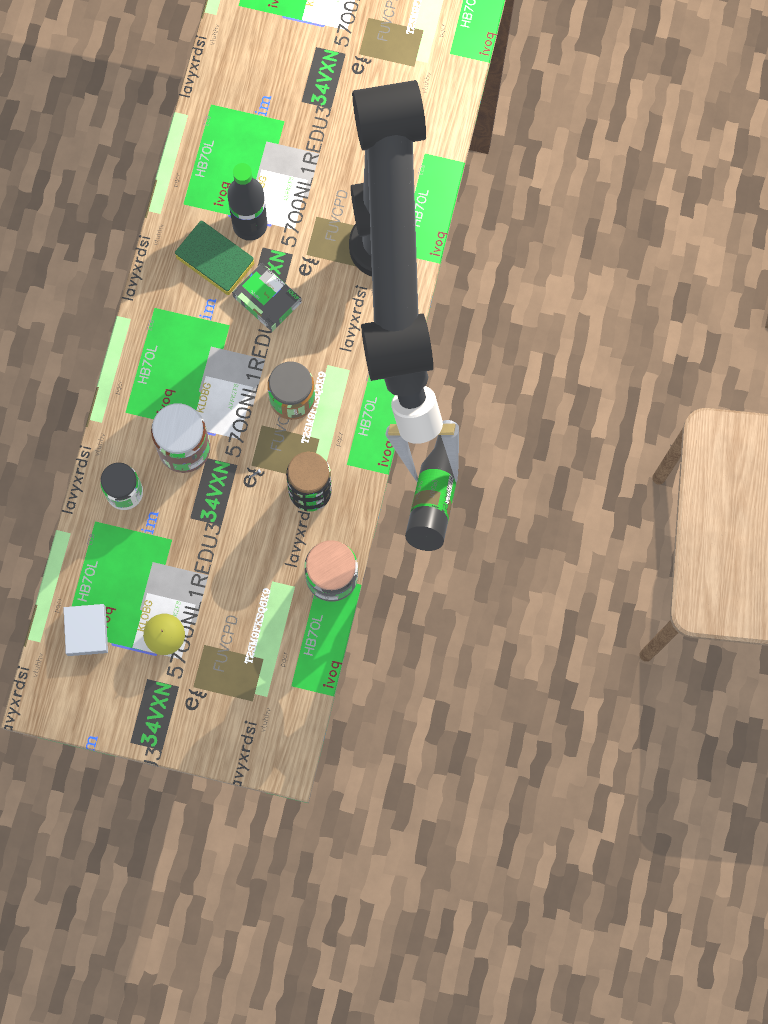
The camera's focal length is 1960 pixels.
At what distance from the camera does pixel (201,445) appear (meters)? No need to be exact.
approx. 3.2 m
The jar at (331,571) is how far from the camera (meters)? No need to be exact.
approx. 3.1 m
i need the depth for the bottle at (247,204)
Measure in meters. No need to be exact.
approx. 3.2 m
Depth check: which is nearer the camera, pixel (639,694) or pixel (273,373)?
pixel (273,373)
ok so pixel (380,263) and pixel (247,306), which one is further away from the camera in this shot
pixel (247,306)
